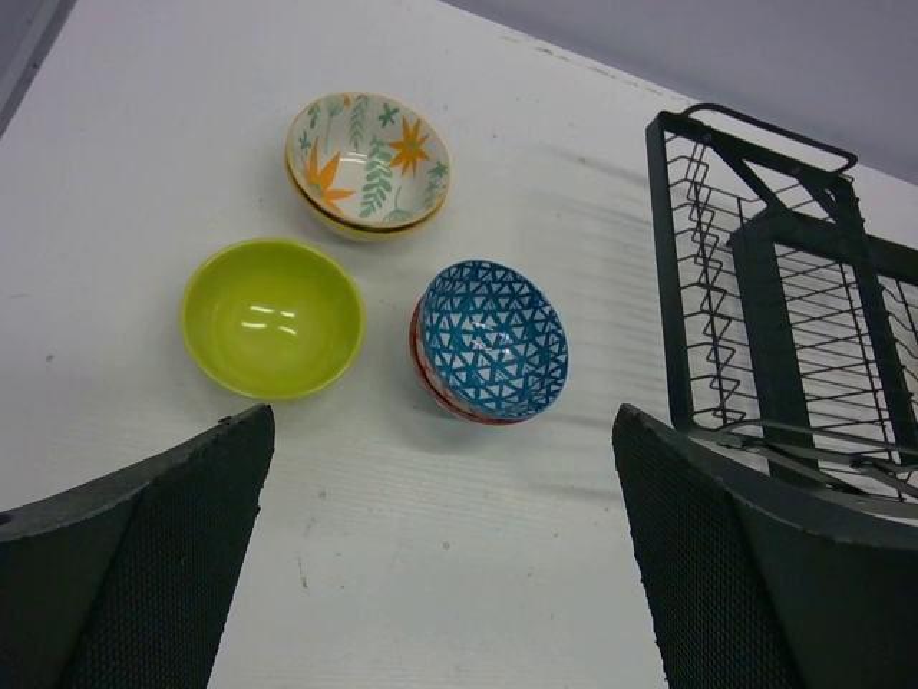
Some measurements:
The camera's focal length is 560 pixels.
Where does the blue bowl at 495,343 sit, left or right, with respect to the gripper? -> right
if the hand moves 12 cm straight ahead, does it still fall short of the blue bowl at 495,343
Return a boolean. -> true
